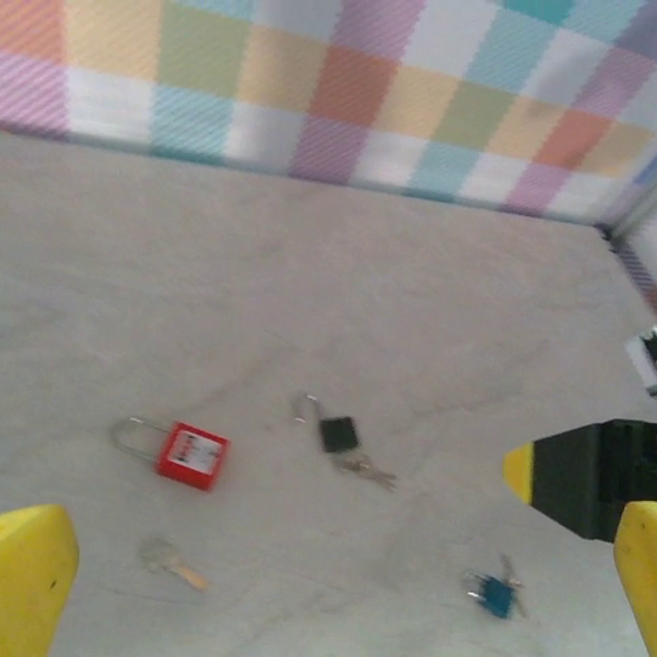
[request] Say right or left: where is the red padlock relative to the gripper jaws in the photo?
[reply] left
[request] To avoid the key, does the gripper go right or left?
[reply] right
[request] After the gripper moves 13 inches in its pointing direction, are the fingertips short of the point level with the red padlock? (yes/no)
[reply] no
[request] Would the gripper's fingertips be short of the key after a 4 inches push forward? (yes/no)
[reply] yes
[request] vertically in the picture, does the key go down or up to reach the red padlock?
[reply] up
